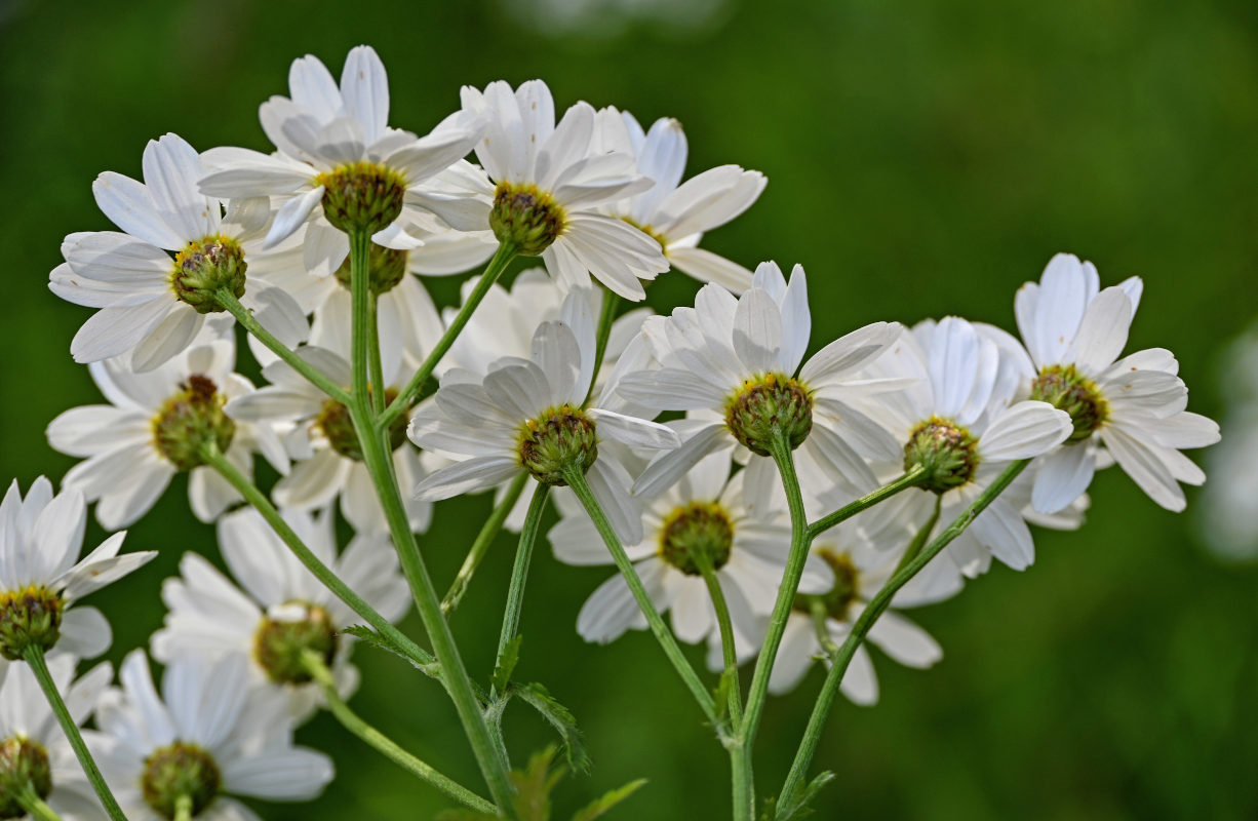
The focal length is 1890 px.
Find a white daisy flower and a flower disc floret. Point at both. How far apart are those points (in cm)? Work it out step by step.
White daisy flower: at (758, 381), depth ≈ 23.0 cm
Flower disc floret: at (769, 413), depth ≈ 22.8 cm
Difference across the image ≈ 0.4 cm
Depth difference = 23.0 − 22.8 = 0.2 cm
Straight-line distance = √(difference across the image² + depth difference²) = √(0.4² + 0.2²) = 0.4 cm
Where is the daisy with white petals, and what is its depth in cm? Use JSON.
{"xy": [1105, 390], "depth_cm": 24.4}
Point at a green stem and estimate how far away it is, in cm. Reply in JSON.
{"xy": [404, 534], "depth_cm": 21.3}
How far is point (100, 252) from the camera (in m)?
0.229
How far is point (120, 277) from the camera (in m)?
0.231
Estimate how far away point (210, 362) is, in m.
0.279
